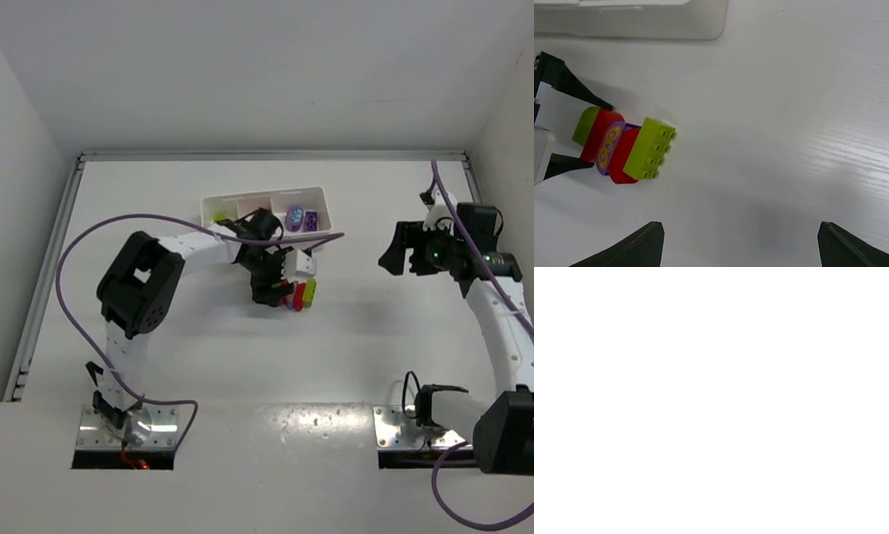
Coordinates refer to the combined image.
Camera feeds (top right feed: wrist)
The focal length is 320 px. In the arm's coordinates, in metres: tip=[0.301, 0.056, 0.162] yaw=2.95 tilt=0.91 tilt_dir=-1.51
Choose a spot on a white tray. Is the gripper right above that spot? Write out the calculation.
White tray: at (643, 19)
Spot straight below the gripper: (795, 207)
Gap right in the picture: about -0.129 m
Gap up in the picture: about 0.174 m
Picture right, in the arm's axes = (cos(yaw), sin(yaw)) = (cos(2.95), sin(2.95)) = (-0.982, 0.190)
Picture up, in the arm's axes = (-sin(yaw), cos(yaw)) = (-0.190, -0.982)
Move = gap right * picture right + gap up * picture up = -0.129 * (-0.982, 0.190) + 0.174 * (-0.190, -0.982) = (0.094, -0.195) m
New position = tip + move = (0.301, 0.056) + (0.094, -0.195) = (0.395, -0.139) m
Length of the move = sqrt(0.094^2 + (-0.195)^2) = 0.216 m
Lined up (within 0.02 m)? 0.216 >= 0.02, so no
